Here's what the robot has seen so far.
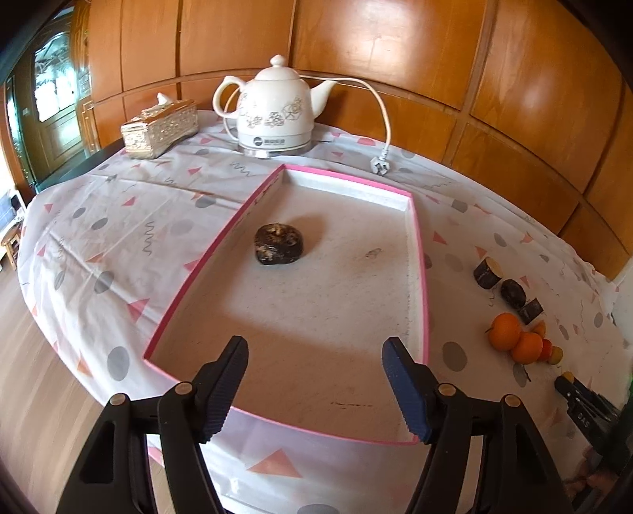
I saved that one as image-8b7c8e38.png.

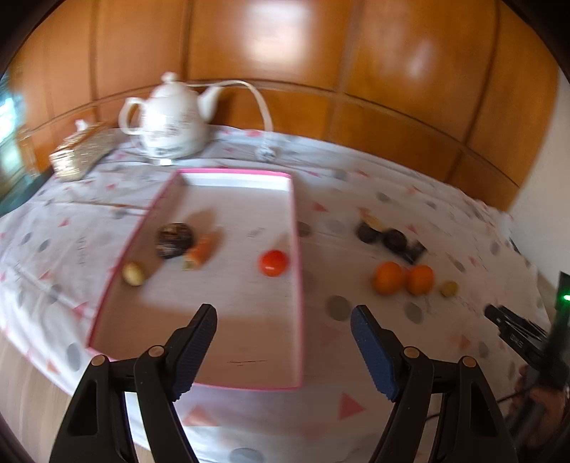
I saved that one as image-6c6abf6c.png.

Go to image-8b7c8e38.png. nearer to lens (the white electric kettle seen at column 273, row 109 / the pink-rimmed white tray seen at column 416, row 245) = pink-rimmed white tray
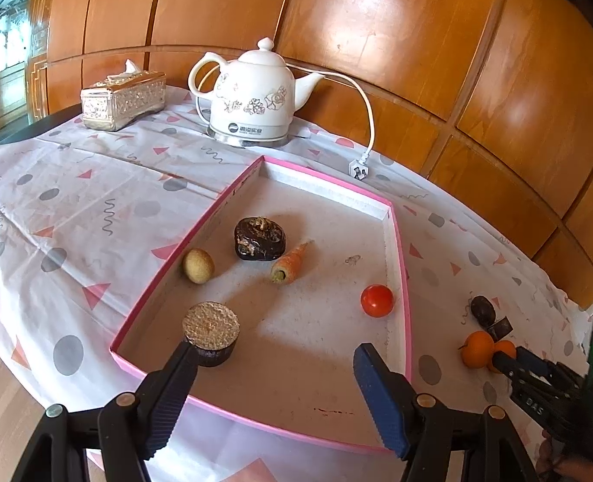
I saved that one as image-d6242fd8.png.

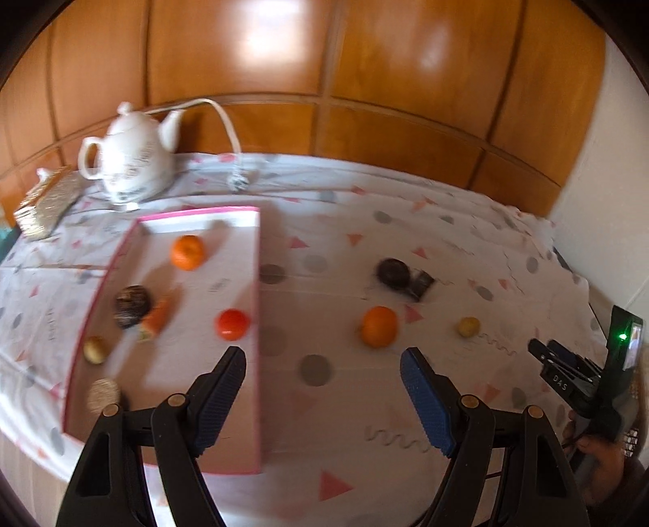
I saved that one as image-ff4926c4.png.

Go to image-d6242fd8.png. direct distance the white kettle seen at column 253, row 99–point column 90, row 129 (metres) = 0.347
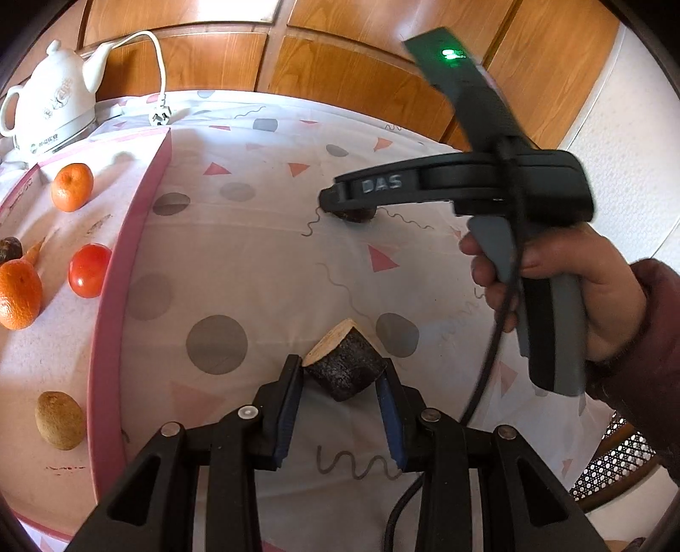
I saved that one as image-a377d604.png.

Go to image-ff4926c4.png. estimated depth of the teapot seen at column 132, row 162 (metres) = 0.286
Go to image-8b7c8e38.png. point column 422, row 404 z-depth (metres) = 0.067
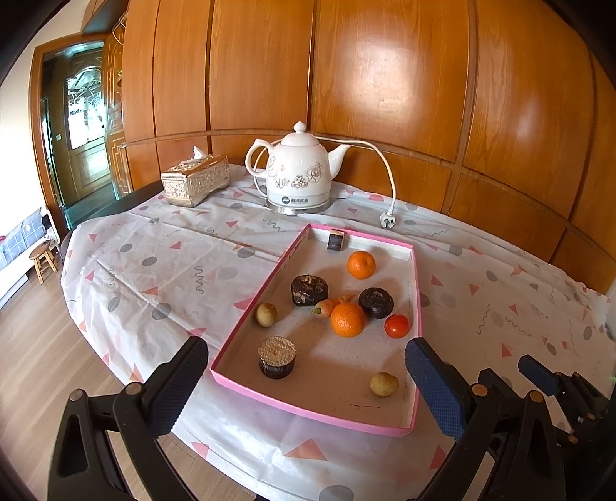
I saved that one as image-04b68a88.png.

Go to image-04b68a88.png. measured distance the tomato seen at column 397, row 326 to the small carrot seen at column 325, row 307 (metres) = 0.083
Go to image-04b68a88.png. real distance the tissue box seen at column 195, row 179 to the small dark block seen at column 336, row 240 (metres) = 0.391
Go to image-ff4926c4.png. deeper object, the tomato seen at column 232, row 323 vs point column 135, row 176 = point column 135, row 176
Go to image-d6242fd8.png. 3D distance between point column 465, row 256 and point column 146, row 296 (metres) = 0.443
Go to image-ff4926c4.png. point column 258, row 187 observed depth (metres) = 0.402
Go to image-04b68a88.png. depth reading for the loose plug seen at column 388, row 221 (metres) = 0.464
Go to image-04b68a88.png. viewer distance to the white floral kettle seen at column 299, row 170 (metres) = 0.445
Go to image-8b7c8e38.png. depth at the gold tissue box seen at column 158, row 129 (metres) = 0.366
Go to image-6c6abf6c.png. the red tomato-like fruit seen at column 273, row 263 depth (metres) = 0.216
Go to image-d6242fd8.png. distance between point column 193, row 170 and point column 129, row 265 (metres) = 0.178
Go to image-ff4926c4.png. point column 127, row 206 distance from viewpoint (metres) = 0.332
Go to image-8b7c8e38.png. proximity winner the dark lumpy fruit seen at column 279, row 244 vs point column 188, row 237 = dark lumpy fruit seen at column 279, row 244
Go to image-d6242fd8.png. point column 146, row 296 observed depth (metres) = 0.149
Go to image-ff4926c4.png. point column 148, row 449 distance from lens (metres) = 0.130
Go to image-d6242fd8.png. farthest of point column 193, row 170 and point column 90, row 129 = point column 90, row 129
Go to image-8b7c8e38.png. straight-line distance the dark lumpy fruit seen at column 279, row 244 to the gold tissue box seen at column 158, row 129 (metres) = 0.438
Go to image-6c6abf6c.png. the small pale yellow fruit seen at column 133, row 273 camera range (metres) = 0.182
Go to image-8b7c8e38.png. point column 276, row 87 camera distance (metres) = 0.313
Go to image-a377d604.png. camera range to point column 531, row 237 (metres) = 0.084
